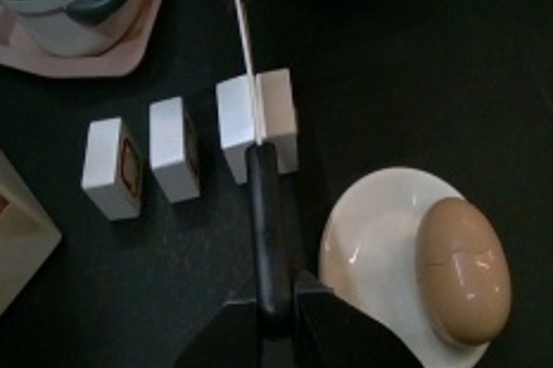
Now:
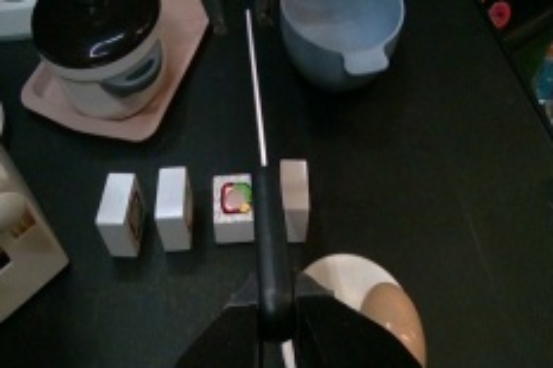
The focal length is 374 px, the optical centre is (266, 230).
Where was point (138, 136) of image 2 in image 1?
[124, 69]
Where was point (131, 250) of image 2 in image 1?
[130, 210]
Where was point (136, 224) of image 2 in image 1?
[132, 178]
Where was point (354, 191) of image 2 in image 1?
[393, 85]
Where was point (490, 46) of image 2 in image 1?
out of view
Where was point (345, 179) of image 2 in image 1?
[379, 72]
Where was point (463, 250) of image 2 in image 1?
[541, 135]
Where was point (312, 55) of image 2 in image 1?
out of view
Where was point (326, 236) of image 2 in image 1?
[363, 149]
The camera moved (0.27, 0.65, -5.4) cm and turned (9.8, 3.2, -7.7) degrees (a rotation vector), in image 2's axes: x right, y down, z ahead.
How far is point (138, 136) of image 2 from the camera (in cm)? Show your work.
Match in image 1: (124, 69)
Lens distortion: small, but non-square pixels can throw off triangulation
Estimated depth ≈ 34.4 cm
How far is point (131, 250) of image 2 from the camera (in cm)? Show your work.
Match in image 1: (130, 210)
Lens distortion: small
Without the rotation = (130, 210) rotated by (-9.8, -3.2, 7.7) degrees = (105, 254)
Disparity in x = 105 − 131 = -26 px
Pixels from centre = 105 − 266 = -161 px
Depth = (focal length × move right − pixels from centre × move ahead) / disparity = (374 × 0.27 − (-161) × (-5.4)) / (-26) = (100.98 − 869.4) / (-26) = -768.42 / (-26) = 29.6 cm
